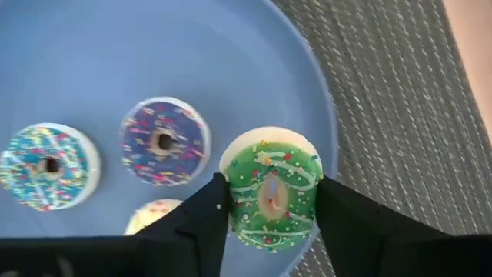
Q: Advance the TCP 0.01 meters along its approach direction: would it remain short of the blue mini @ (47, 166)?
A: yes
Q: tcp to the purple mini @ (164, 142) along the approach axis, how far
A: 2.3 centimeters
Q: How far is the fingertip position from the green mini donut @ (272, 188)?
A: 1.5 centimeters
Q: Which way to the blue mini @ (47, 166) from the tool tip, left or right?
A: left
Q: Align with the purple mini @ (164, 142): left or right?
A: left
